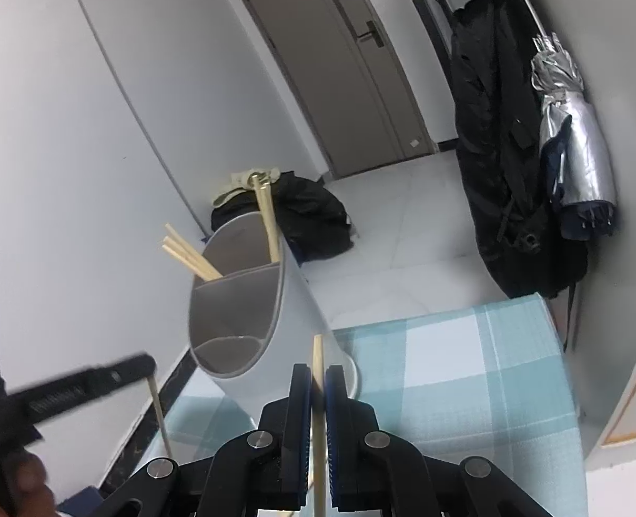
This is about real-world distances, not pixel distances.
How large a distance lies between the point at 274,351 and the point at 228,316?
0.08m

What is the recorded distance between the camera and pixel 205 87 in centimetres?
160.5

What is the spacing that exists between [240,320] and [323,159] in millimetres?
2510

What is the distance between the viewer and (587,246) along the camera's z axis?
345 millimetres

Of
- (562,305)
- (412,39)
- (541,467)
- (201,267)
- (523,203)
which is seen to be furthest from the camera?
(412,39)

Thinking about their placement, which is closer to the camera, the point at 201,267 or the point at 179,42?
the point at 201,267

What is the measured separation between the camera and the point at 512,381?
0.22m

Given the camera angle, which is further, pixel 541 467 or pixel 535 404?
pixel 535 404

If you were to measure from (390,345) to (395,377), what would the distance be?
0.143 feet

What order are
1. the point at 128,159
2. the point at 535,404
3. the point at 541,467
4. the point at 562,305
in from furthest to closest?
the point at 128,159 > the point at 562,305 > the point at 535,404 > the point at 541,467

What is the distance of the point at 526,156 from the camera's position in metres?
0.32

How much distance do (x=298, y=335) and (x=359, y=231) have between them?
4.703 feet

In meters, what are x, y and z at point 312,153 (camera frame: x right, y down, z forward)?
(-0.047, -0.864, 2.589)

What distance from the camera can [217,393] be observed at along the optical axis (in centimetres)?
36.9

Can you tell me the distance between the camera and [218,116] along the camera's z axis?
5.467ft

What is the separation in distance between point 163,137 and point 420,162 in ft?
5.58

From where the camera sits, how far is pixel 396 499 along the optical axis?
0.172 ft

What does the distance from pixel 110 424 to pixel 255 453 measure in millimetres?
1164

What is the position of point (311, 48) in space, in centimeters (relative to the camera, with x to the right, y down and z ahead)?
(-5.3, -161.1, 211.0)

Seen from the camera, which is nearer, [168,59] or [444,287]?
[444,287]

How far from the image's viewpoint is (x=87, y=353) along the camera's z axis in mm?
851

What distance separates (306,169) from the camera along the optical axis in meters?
2.48

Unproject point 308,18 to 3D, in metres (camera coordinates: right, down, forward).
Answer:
(-0.076, -1.824, 1.959)
